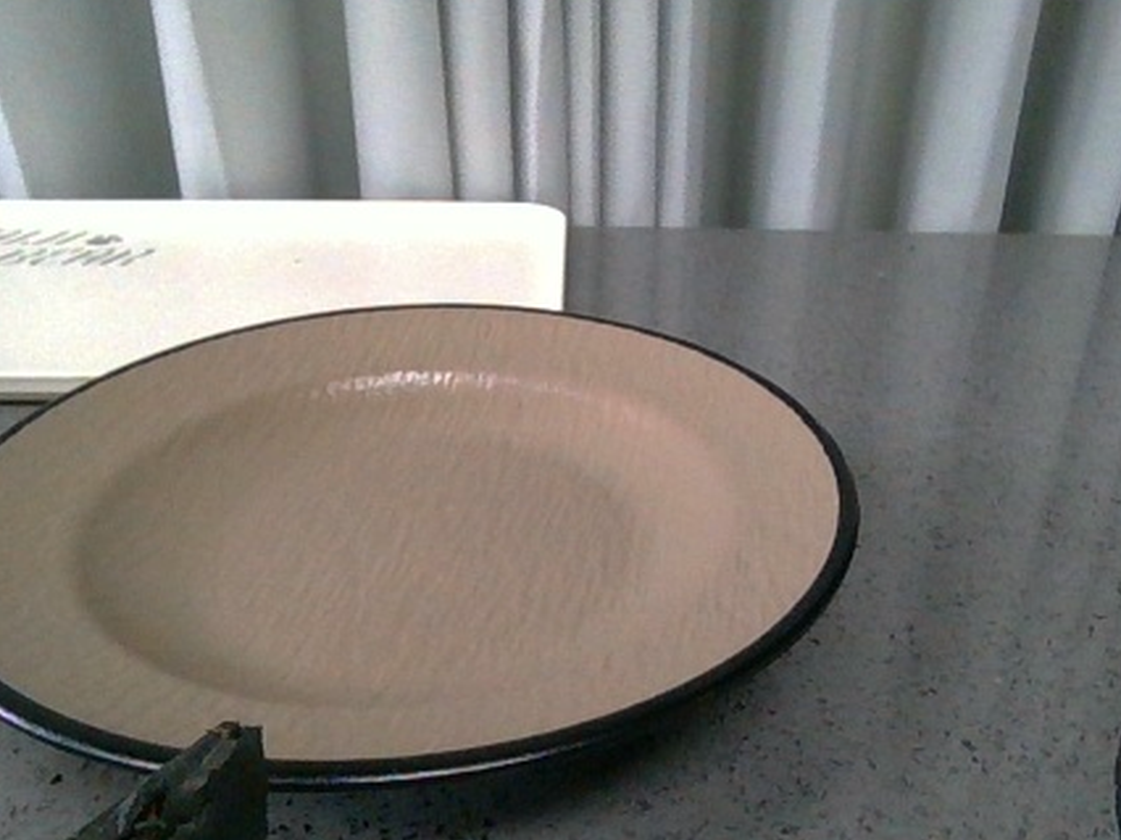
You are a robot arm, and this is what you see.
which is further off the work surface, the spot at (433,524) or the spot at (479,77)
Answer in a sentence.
The one that's higher is the spot at (479,77).
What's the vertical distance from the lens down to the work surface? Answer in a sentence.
The lens's height over the work surface is 6.8 in.
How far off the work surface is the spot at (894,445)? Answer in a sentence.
Relative to the work surface, the height of the spot at (894,445) is 0.0 in.
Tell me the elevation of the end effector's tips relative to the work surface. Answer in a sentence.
The tool tip's height over the work surface is 4.0 in.
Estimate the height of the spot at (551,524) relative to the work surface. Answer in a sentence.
The spot at (551,524) is 0.9 in above the work surface.
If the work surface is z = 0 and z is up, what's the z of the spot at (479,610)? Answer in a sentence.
Relative to the work surface, the height of the spot at (479,610) is 0.7 in.
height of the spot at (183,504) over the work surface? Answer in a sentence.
Relative to the work surface, the height of the spot at (183,504) is 1.1 in.
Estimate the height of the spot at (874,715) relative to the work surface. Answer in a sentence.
Relative to the work surface, the height of the spot at (874,715) is 0.0 in.
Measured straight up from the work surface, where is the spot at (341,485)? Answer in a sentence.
Relative to the work surface, the height of the spot at (341,485) is 0.9 in.
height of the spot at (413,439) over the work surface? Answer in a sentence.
The spot at (413,439) is 1.0 in above the work surface.
